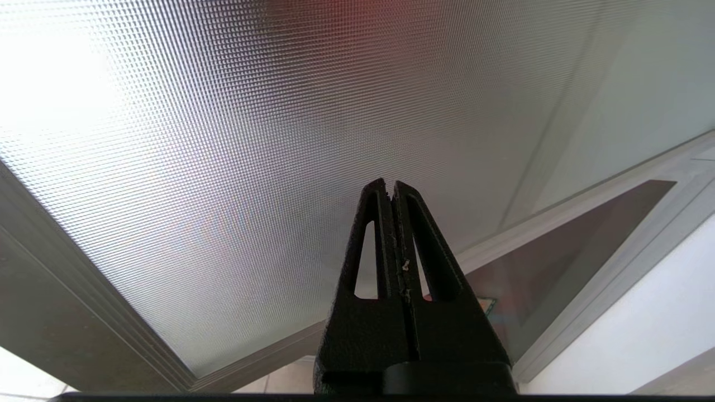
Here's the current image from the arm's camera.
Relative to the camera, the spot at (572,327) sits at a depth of 69.0 centimetres.
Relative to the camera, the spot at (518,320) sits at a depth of 70.4 centimetres.
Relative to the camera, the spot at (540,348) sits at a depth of 78.0 centimetres.
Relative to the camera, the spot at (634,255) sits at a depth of 51.6 centimetres.
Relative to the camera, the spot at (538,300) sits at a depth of 64.3 centimetres.
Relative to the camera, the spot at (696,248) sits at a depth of 47.4 centimetres.
